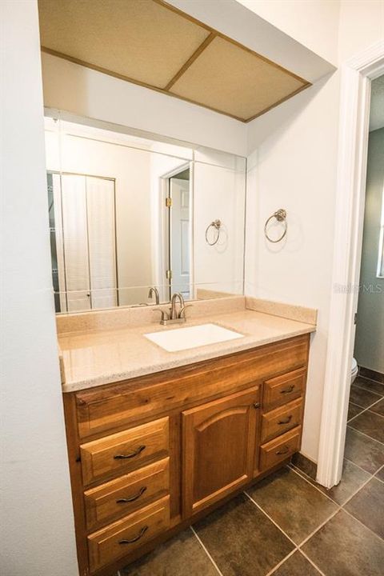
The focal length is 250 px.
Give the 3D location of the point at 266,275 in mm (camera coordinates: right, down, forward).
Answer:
(511, -85, 1733)

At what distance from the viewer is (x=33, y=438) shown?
0.75m

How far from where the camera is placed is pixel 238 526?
47.4 inches

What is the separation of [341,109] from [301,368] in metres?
1.34

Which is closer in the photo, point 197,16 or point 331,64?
point 197,16

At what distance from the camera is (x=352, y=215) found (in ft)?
4.05

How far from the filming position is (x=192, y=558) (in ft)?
3.49

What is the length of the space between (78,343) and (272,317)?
1.16 meters

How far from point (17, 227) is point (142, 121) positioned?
3.50 feet

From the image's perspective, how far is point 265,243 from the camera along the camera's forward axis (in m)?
1.73

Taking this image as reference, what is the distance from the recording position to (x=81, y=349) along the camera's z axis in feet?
3.59

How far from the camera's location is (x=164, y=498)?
103cm

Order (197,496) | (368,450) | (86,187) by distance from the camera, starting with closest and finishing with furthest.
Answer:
1. (197,496)
2. (86,187)
3. (368,450)

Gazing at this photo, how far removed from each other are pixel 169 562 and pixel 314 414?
0.99 metres

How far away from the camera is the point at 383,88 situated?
1.63 m

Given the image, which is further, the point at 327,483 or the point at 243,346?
the point at 327,483

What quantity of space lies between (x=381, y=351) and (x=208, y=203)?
2.20 metres

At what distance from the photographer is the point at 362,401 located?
222cm

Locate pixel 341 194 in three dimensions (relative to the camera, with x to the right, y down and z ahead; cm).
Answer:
(73, -46, 125)

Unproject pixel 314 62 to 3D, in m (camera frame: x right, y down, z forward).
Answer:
(0.57, -1.05, 1.18)

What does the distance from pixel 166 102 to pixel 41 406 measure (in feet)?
5.27

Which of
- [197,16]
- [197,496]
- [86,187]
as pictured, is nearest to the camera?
[197,16]
